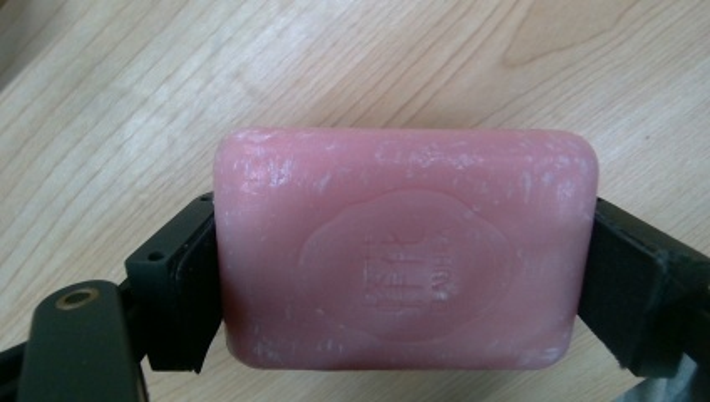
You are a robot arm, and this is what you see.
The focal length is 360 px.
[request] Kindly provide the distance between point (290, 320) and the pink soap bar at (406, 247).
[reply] I'd say 2.7 centimeters.
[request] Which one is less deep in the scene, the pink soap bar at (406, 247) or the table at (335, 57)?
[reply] The pink soap bar is nearer.
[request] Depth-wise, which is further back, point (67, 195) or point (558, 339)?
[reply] Point (67, 195), I'd say.
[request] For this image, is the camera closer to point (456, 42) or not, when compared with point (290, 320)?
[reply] No
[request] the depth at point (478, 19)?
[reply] Looks like 10.5 centimeters.
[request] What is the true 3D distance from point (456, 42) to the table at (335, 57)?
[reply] approx 3.6 centimeters
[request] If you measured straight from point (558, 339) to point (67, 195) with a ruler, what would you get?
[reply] approx 14.3 centimeters
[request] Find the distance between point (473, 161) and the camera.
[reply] 6.2 centimeters from the camera.
